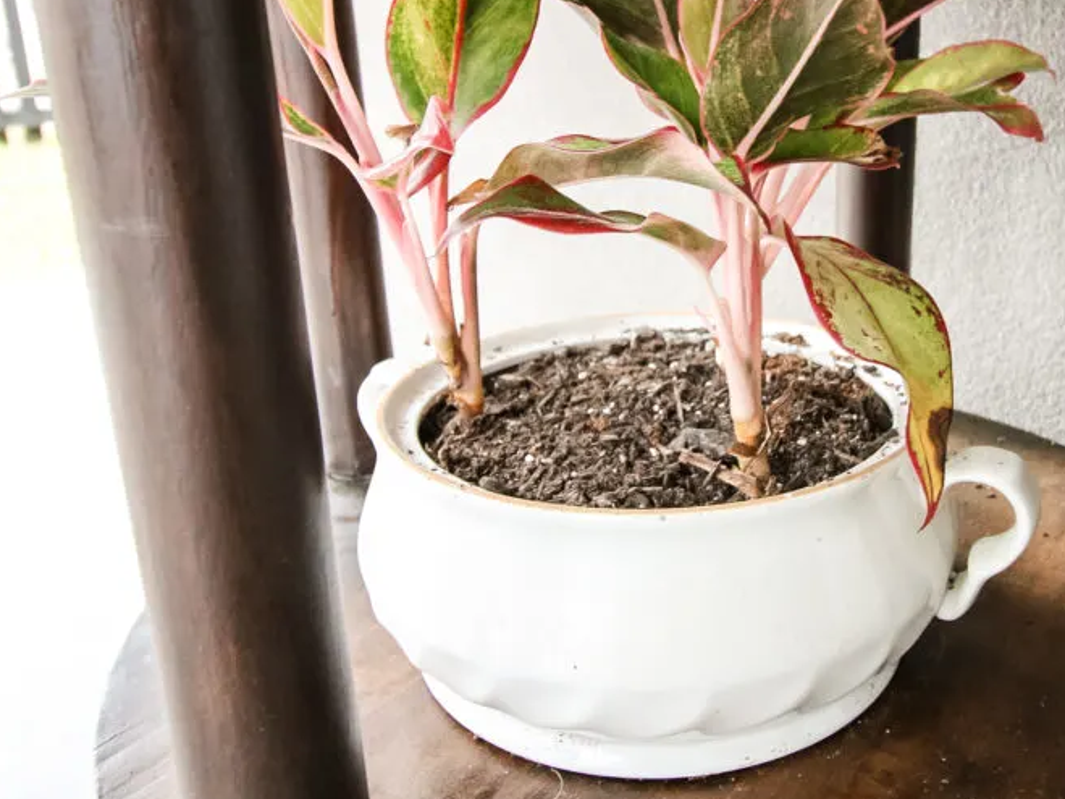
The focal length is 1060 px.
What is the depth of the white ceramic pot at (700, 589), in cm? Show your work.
Opposite edges: (357, 414), (1038, 525)
True span ≈ 26.4 cm
Span in pixels = √((1038 - 357)² + (525 - 414)²) = 690 px
Distance = focal length · true span / span in pixels = 1060 · 26.4 / 690 = 40.6 cm
